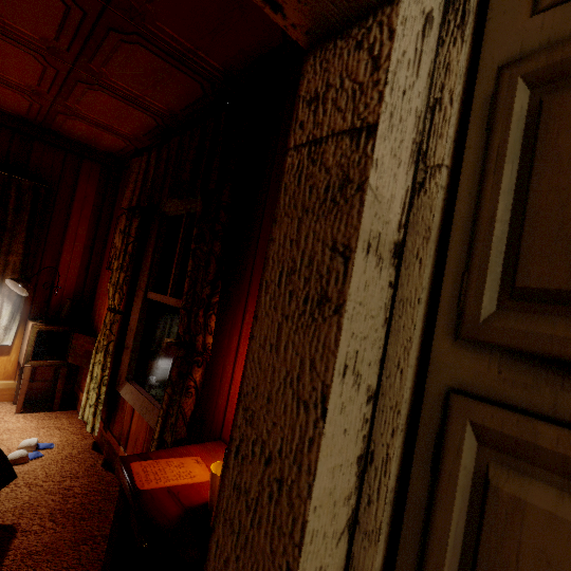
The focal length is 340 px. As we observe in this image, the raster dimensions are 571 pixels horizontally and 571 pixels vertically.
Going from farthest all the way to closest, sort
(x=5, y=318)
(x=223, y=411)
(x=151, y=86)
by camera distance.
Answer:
(x=5, y=318), (x=151, y=86), (x=223, y=411)

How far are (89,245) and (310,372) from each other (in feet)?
13.9

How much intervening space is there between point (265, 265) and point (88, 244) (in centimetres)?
407

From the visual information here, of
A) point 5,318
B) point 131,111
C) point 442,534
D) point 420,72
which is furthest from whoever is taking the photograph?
point 5,318

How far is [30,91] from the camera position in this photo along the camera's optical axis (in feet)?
9.41

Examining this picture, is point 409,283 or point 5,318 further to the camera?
point 5,318

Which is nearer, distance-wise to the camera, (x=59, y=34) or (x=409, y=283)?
(x=409, y=283)

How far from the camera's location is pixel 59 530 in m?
2.05

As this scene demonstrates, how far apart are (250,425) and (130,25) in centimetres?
224

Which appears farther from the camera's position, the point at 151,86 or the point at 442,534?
the point at 151,86

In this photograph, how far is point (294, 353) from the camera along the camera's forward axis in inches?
22.9

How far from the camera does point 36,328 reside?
11.3 ft

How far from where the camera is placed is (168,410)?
1.94 metres

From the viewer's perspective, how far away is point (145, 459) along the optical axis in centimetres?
145

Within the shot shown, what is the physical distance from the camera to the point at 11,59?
245cm

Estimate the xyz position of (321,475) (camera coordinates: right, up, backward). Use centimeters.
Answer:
(6, -29, -52)

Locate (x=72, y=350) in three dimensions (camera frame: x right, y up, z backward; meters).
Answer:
(-2.27, -0.69, -3.65)

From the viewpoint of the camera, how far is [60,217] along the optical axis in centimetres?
383

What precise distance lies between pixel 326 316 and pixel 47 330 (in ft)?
12.8

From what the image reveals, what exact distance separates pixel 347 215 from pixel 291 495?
46 centimetres

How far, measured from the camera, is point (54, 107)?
3.08 m

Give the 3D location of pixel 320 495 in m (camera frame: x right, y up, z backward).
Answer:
(0.06, -0.32, -0.52)

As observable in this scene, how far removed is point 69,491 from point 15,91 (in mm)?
3239
